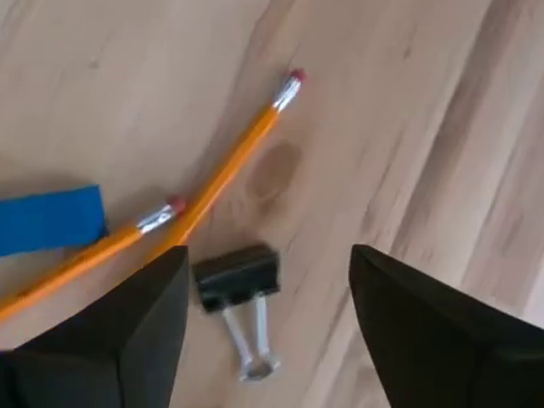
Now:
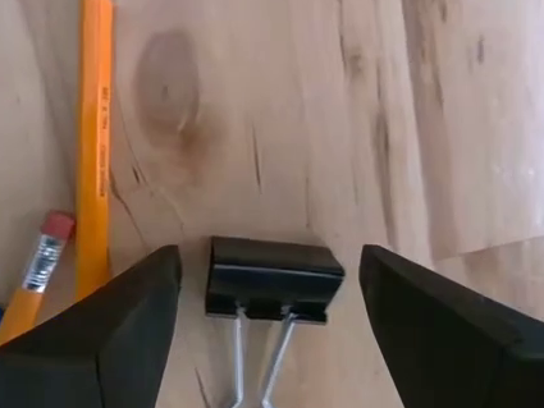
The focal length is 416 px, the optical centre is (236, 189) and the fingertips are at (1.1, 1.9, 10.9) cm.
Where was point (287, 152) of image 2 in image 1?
[310, 243]
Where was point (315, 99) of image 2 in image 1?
[341, 222]
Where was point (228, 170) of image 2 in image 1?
[275, 233]
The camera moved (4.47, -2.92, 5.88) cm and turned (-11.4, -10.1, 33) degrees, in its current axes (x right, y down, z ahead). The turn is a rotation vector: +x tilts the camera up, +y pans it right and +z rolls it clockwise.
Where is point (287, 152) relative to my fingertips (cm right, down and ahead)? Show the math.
In image 1: (310, 243)
Lens distortion: small
With the camera's turn undone = (310, 243) rotated by (11.4, 10.1, -33) degrees = (380, 92)
Parallax in x = 380 - 287 = 93 px
Pixels from centre = 380 - 236 = 144 px
Depth = (focal length × move right - pixels from centre × move ahead) / parallax = (416 × 4.47 - 144 × 5.88) / 93 = (1859.52 - 846.72) / 93 = 1012.8 / 93 = 10.9 cm
Right of the camera = (x - centre x) × depth / focal length = (287 - 236) × 10.9 / 416 = 1.3 cm
Down from the camera = (y - centre y) × depth / focal length = (152 - 189) × 10.9 / 416 = -1.0 cm
From the fingertips = (right, down, depth) - fingertips = (1.3, -1.0, 10.9) - (1.1, 1.9, 10.9) = (0.2, -2.9, 0.0) cm
Between the fingers? no
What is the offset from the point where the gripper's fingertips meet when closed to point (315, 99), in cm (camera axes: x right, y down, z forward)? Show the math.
In image 1: (341, 222)
Lens distortion: small
With the camera's turn undone = (341, 222) rotated by (11.4, 10.1, -33) degrees = (399, 53)
Parallax in x = 399 - 315 = 84 px
Pixels from centre = 399 - 236 = 163 px
Depth = (focal length × move right - pixels from centre × move ahead) / parallax = (416 × 4.47 - 163 × 5.88) / 84 = (1859.52 - 958.44) / 84 = 901.08 / 84 = 10.7 cm
Right of the camera = (x - centre x) × depth / focal length = (315 - 236) × 10.7 / 416 = 2.0 cm
Down from the camera = (y - centre y) × depth / focal length = (99 - 189) × 10.7 / 416 = -2.3 cm
From the fingertips = (right, down, depth) - fingertips = (2.0, -2.3, 10.7) - (1.1, 1.9, 10.9) = (0.9, -4.2, -0.2) cm
Between the fingers? no
